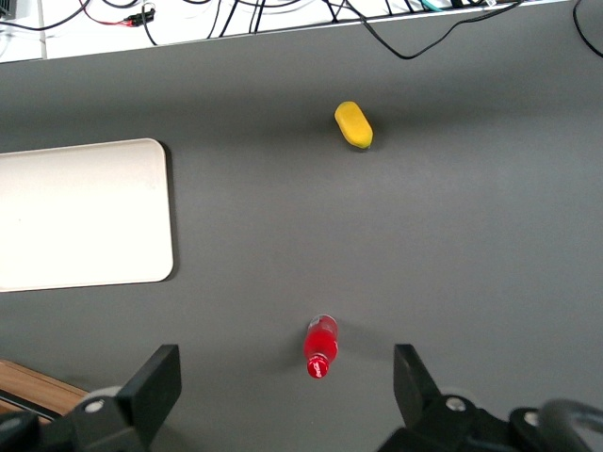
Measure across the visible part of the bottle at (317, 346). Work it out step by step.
Physical size ≈ 5.1 cm
Opposite edges: (303, 346), (337, 346)
Size in the image = 337 - 303 = 34 px
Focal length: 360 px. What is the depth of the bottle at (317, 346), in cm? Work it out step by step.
Depth = focal length * physical size / size in the image = 360 * 5.1 / 34 = 54.0 cm
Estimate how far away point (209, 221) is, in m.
0.67
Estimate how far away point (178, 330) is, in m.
0.67
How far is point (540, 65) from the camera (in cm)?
63.1
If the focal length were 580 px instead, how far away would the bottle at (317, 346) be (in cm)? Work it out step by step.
Depth = focal length * physical size / size in the image = 580 * 5.1 / 34 = 87.0 cm
